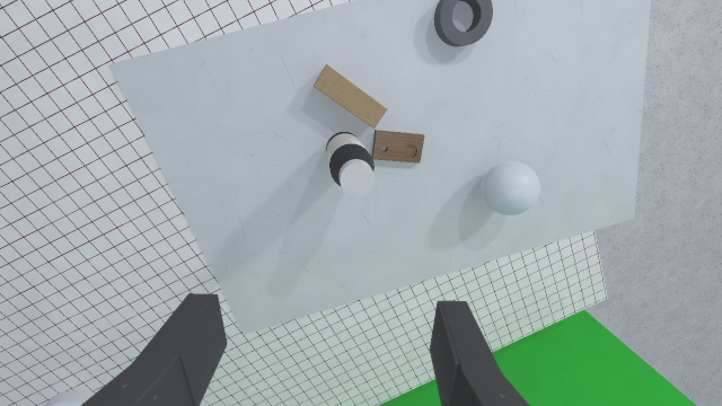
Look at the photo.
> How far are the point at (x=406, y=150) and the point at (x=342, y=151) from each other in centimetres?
12.5 cm
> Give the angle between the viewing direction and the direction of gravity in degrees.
22°
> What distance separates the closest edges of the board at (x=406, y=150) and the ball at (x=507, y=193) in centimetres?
8.2 cm
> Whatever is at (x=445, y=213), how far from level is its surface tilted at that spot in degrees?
0°
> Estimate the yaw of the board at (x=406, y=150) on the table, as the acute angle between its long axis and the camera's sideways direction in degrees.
6°
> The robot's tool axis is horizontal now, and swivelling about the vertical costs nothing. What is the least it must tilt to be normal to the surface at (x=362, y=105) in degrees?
90°
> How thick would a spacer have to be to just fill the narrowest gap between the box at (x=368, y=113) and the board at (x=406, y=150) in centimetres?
0.7 cm
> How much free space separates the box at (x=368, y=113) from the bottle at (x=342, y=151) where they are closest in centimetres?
1.9 cm
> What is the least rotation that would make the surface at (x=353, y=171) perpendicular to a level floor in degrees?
89°
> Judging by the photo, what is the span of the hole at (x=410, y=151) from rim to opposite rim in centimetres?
1.7 cm
